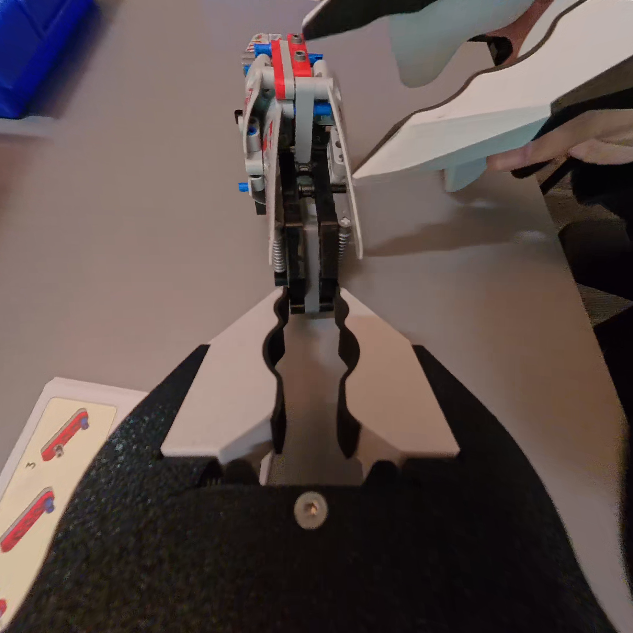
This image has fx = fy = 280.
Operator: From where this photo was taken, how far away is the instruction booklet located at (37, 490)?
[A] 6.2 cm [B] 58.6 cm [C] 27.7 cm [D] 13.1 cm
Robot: D
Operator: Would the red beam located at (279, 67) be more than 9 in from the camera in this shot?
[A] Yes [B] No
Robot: B
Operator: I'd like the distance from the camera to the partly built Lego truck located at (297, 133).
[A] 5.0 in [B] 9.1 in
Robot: A
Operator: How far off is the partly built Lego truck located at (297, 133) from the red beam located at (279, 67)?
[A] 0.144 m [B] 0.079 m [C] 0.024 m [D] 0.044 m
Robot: C
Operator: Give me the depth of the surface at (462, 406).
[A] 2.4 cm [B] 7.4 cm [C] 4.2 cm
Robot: B
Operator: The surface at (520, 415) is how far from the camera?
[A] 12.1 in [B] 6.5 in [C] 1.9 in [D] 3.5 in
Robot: B
